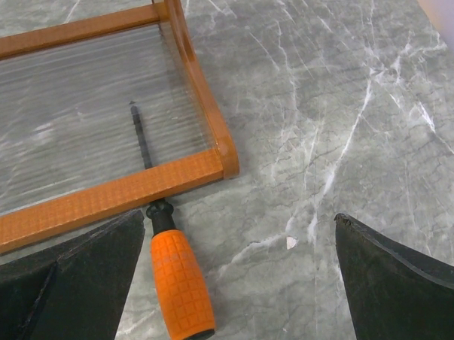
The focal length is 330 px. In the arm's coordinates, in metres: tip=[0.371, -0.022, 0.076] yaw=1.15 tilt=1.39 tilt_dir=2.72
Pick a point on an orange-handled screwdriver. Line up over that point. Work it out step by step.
Orange-handled screwdriver: pixel (181, 285)
Going straight down, the gripper lands at: (240, 261)
Gap right in the image ≈ -0.031 m
Gap up in the image ≈ -0.021 m
Image right, in the arm's axes = (cos(yaw), sin(yaw)) = (cos(1.15), sin(1.15)) = (0.408, 0.913)
Image up, in the arm's axes = (-sin(yaw), cos(yaw)) = (-0.913, 0.408)
Move = gap right × image right + gap up × image up = -0.031 × (0.408, 0.913) + (-0.021) × (-0.913, 0.408) = (0.007, -0.037) m
Goal = tip + move = (0.371, -0.022) + (0.007, -0.037) = (0.378, -0.059) m
Distance to move = √(0.007² + (-0.037)²) = 0.038 m
Lined up before the move (within 0.02 m)? 0.038 ≥ 0.02, so no
